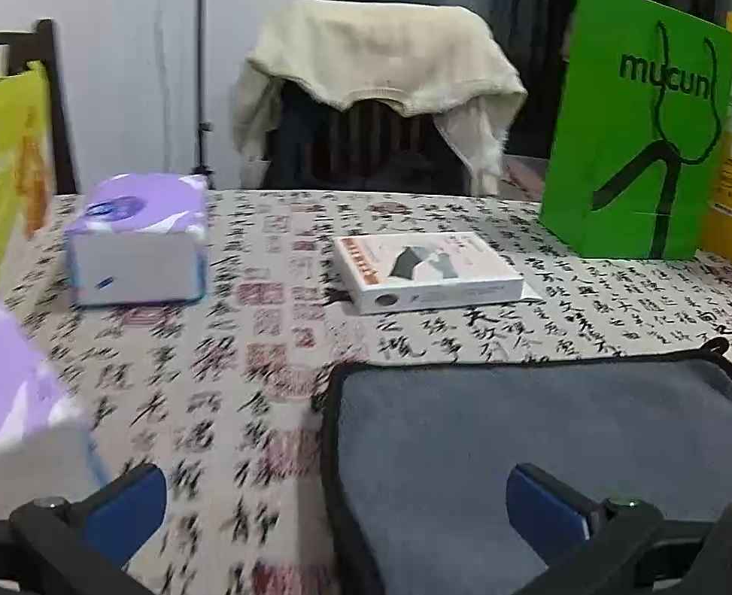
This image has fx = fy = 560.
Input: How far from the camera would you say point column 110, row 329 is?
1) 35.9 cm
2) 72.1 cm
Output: 1) 35.9 cm
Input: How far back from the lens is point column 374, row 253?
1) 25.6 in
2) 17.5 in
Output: 2) 17.5 in
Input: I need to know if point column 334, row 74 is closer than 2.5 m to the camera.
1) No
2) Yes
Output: 2) Yes
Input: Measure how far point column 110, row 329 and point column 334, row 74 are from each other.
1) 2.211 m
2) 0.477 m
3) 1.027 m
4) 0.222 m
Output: 3) 1.027 m
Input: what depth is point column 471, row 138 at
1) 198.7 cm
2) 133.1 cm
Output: 2) 133.1 cm
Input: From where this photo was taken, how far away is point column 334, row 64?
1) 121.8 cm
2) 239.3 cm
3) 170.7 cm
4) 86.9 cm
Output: 1) 121.8 cm
